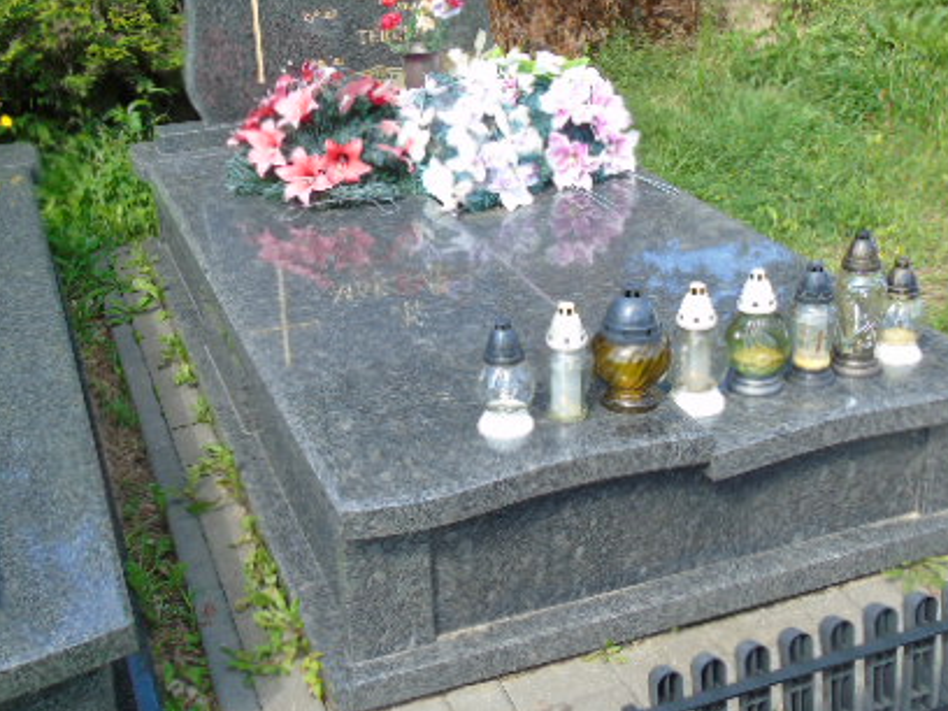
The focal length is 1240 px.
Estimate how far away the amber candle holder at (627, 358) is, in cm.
226.1
